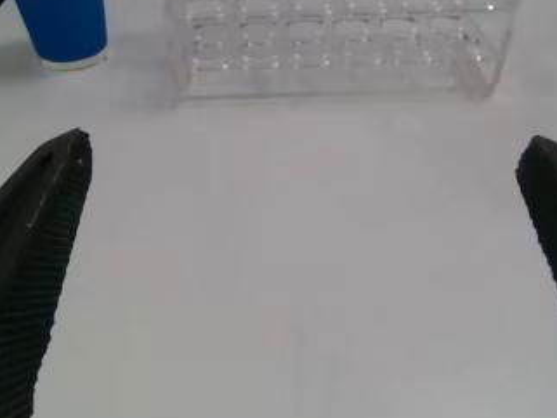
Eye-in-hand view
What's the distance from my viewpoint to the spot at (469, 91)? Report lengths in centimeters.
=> 42.1cm.
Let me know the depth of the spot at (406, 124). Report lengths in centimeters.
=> Around 39.4cm.
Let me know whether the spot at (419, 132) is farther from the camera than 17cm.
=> Yes.
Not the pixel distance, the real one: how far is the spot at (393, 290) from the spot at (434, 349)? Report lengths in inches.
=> Close to 1.4in.
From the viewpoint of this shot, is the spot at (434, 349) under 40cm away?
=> Yes.
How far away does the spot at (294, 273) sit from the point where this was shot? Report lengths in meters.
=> It's 0.298m away.
